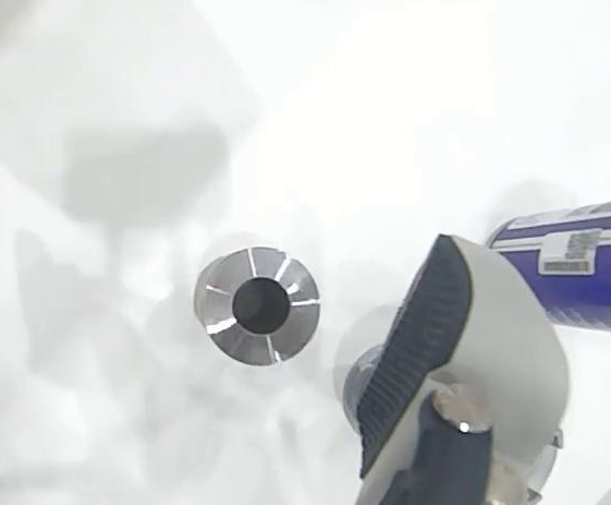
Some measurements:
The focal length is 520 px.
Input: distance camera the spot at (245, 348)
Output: I'd estimate 17 cm.
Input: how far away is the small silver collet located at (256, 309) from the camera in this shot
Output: About 17 cm from the camera.
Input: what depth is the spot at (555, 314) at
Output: 22 cm from the camera.
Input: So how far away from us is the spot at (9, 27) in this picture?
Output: Maybe 20 cm.
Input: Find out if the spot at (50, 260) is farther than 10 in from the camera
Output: no
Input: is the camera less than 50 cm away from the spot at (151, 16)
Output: yes
